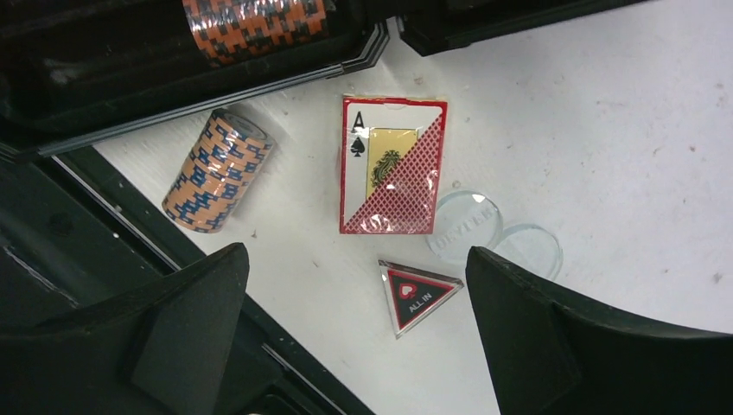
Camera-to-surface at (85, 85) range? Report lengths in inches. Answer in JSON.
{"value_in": 8.5}

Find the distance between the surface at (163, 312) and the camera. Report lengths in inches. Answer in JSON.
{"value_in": 3.4}

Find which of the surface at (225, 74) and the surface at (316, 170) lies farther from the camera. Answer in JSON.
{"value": "surface at (316, 170)"}

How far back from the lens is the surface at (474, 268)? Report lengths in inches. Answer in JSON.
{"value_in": 5.5}

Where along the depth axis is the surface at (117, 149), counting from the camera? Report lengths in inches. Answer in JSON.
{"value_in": 9.5}

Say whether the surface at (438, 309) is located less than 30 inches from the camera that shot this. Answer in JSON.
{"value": true}

